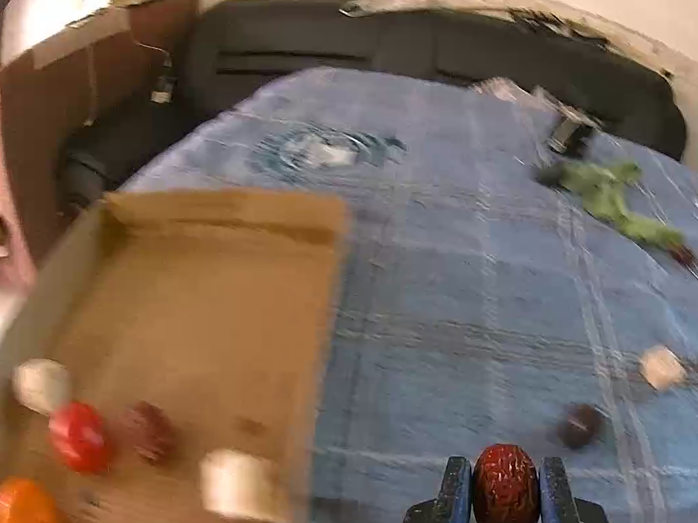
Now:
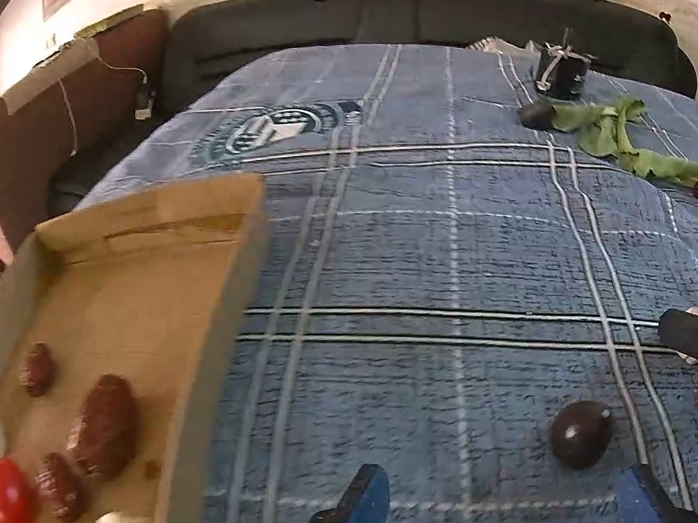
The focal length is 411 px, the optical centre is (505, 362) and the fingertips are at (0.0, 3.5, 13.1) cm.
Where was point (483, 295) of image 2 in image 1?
[508, 322]
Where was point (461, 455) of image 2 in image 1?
[495, 432]
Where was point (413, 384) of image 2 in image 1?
[459, 380]
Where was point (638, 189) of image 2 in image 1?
[627, 249]
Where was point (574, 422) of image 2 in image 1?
[575, 419]
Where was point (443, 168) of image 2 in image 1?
[474, 214]
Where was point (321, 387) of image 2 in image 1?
[389, 376]
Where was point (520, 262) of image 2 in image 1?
[536, 300]
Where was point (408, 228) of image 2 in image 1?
[448, 261]
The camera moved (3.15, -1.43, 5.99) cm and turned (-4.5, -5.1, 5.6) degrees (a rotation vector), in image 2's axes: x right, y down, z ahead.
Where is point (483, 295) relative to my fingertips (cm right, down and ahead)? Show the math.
Match in image 1: (508, 322)
Lens distortion: small
With the camera's turn undone = (508, 322) rotated by (4.5, 5.1, -5.6) degrees = (539, 287)
Disparity in x = 539 − 483 = 56 px
Pixels from centre = 539 − 505 = 34 px
Depth = (focal length × move right − pixels from centre × move ahead) / disparity = (411 × 3.15 − 34 × 5.99) / 56 = (1294.65 − 203.66) / 56 = 1090.99 / 56 = 19.5 cm
Right of the camera = (x − centre x) × depth / focal length = (483 − 505) × 19.5 / 411 = -1.0 cm
Down from the camera = (y − centre y) × depth / focal length = (295 − 362) × 19.5 / 411 = -3.2 cm
From the fingertips = (right, down, depth) − fingertips = (-1.0, -3.2, 19.5) − (0.0, 3.5, 13.1) = (-1.0, -6.7, 6.4) cm
Between the fingers? no
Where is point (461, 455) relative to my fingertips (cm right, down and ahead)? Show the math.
Match in image 1: (495, 432)
Lens distortion: small
With the camera's turn undone = (495, 432) rotated by (4.5, 5.1, -5.6) degrees = (537, 398)
Disparity in x = 537 − 461 = 76 px
Pixels from centre = 537 − 505 = 32 px
Depth = (focal length × move right − pixels from centre × move ahead) / disparity = (411 × 3.15 − 32 × 5.99) / 76 = (1294.65 − 191.68) / 76 = 1102.97 / 76 = 14.5 cm
Right of the camera = (x − centre x) × depth / focal length = (461 − 505) × 14.5 / 411 = -1.6 cm
Down from the camera = (y − centre y) × depth / focal length = (455 − 362) × 14.5 / 411 = 3.3 cm
From the fingertips = (right, down, depth) − fingertips = (-1.6, 3.3, 14.5) − (0.0, 3.5, 13.1) = (-1.6, -0.2, 1.4) cm
Between the fingers? maybe
